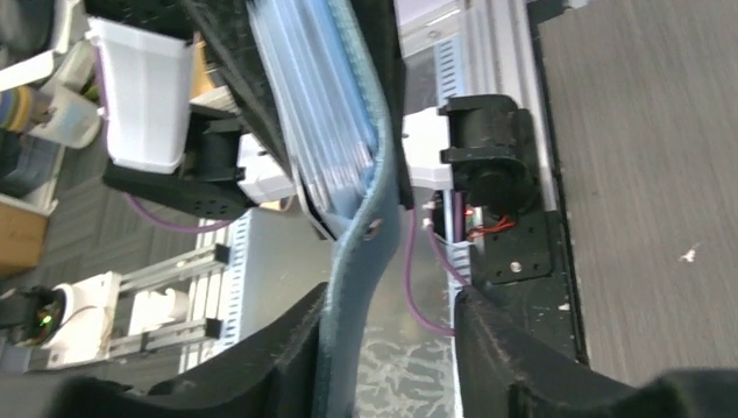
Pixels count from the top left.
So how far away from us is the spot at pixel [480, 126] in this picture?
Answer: Around 0.438 m
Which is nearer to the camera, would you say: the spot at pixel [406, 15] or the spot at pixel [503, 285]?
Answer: The spot at pixel [503, 285]
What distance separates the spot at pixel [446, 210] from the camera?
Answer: Around 0.590 m
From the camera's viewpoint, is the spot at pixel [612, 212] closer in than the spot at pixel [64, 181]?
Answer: Yes
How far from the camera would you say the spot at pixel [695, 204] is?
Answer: Around 0.437 m
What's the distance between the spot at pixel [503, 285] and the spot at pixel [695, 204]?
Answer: Around 0.195 m
